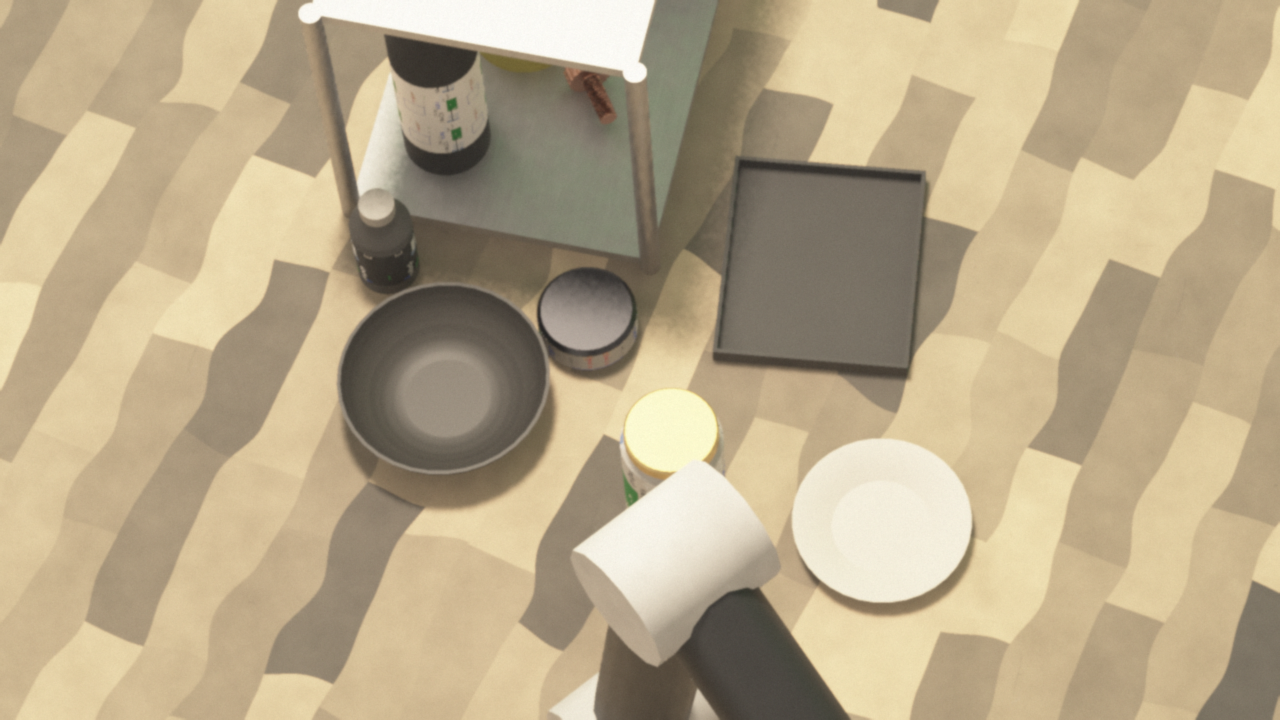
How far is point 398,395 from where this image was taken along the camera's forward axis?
3.48 meters

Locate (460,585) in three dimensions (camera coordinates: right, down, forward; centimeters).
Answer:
(-14.8, 18.6, 340.3)

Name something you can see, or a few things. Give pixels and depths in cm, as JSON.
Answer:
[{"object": "plate", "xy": [881, 520], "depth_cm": 340.9}, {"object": "bolt", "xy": [593, 91], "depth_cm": 356.4}]

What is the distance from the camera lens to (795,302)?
11.493ft

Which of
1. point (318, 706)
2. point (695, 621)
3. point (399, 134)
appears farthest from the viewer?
point (399, 134)

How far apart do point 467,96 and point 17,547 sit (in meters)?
0.53

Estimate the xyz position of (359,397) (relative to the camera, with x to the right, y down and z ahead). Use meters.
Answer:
(-0.236, 0.032, 3.460)

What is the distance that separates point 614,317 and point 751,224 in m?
0.16

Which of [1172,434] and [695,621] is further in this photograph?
[1172,434]

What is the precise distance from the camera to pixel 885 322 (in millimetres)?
3491

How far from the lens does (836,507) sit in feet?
11.21

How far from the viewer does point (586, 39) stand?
3249mm

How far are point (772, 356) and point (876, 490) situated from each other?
0.483 feet

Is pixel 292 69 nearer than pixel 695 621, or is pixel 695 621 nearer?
pixel 695 621

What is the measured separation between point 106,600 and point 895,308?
2.321 feet

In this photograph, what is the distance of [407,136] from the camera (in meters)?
3.53

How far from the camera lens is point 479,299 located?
11.421ft

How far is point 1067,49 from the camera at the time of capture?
11.831 ft
